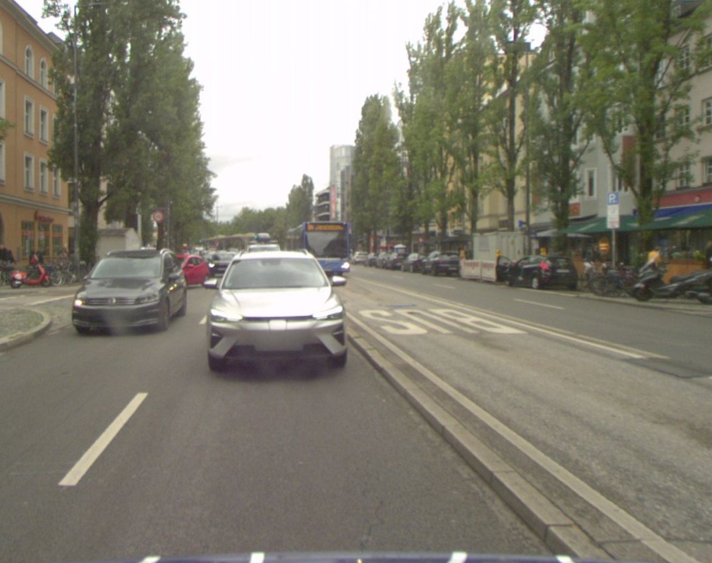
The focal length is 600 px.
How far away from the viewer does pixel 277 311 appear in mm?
7008

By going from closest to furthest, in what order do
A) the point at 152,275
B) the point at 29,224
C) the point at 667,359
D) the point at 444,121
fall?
1. the point at 667,359
2. the point at 152,275
3. the point at 29,224
4. the point at 444,121

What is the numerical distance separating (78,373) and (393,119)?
243 ft

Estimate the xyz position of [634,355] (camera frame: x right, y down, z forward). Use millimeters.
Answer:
(4103, 1092, 10022)

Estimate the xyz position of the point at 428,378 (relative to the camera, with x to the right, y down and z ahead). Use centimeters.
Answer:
(77, 114, 743)

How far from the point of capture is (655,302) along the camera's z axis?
1974 centimetres

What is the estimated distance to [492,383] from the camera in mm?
7149

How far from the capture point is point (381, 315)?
1398cm

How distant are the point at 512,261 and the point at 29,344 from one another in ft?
80.9

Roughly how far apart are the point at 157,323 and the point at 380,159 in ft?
231

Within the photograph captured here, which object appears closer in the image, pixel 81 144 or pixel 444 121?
pixel 81 144

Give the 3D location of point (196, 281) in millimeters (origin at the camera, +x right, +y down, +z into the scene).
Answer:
(-7046, -33, 24904)

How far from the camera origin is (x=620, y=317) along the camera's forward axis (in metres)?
16.0

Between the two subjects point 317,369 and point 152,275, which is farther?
point 152,275

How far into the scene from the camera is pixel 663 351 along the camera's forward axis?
34.6ft

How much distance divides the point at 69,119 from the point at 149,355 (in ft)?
81.5

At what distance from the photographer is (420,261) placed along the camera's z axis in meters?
44.0

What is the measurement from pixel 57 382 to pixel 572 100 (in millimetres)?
26871

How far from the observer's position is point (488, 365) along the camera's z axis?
8.24 m

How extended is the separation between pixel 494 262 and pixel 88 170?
2254 cm

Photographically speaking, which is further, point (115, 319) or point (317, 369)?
point (115, 319)

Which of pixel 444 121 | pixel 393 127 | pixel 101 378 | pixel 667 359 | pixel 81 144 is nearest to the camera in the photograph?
pixel 101 378

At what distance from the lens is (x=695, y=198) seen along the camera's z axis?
34351 mm
